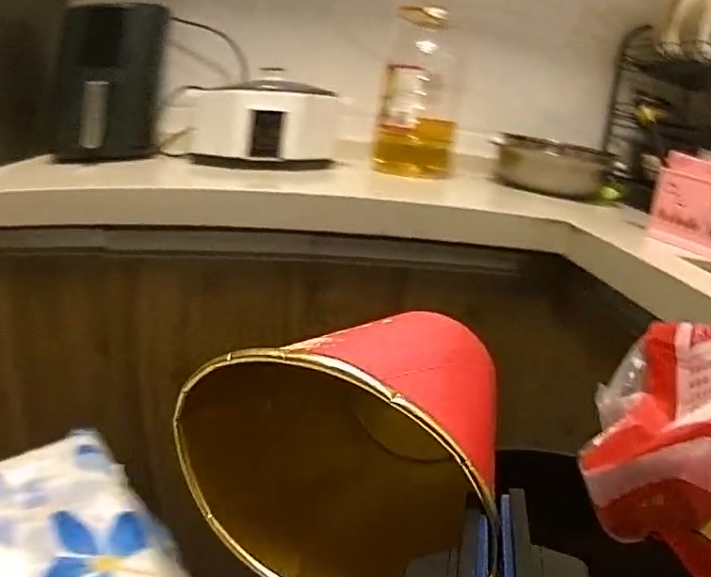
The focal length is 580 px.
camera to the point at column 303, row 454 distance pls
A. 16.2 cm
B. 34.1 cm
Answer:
A
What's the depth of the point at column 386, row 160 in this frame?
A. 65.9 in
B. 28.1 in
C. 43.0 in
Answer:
C
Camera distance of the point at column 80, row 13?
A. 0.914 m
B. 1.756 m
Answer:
A
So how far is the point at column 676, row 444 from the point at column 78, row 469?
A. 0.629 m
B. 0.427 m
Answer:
B
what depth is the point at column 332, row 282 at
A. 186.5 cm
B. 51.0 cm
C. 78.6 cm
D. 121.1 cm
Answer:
C
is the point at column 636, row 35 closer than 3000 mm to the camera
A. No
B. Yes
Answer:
B
